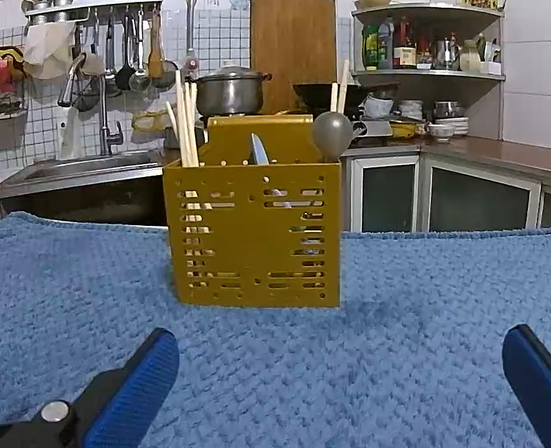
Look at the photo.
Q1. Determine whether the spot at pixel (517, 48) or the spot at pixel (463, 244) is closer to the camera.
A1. spot at pixel (463, 244)

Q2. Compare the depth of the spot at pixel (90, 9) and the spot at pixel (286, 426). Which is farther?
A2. spot at pixel (90, 9)

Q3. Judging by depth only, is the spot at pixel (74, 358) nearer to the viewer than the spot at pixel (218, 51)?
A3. Yes.

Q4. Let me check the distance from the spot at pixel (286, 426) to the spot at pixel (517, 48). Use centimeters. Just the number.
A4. 187.6

